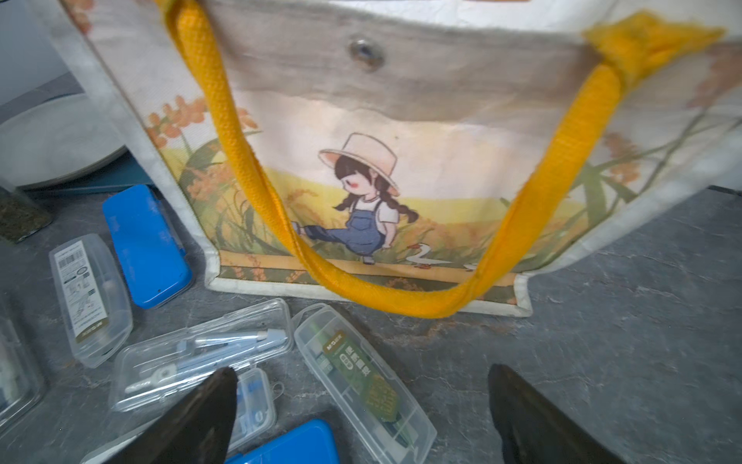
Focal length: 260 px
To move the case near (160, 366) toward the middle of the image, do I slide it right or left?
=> right
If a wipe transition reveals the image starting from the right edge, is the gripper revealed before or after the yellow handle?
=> after
